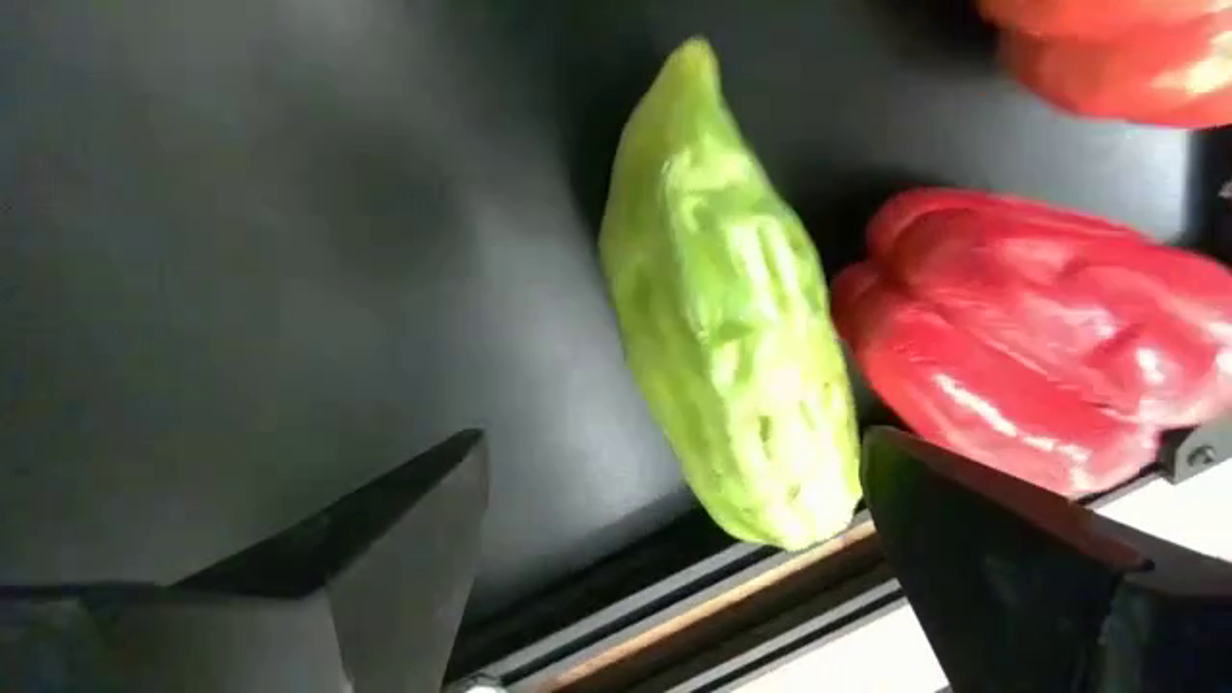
**Question:** What is the maximum extent of the green cucumber at <732, 366>, in centimetres?
**Answer:** ~11.6 cm

**Question:** width of the green cucumber at <732, 366>, in centimetres?
**Answer:** ~4.7 cm

**Question:** Depth of the red pepper at <1042, 376> from the viewer, in centimetres?
**Answer:** ~14.2 cm

**Question:** In three-dimensional space, how far apart are the red pepper at <1042, 376> and the green cucumber at <732, 366>, in centimetres?
**Answer:** ~7.5 cm

**Question:** Depth of the green cucumber at <732, 366> from the viewer, in centimetres?
**Answer:** ~12.8 cm

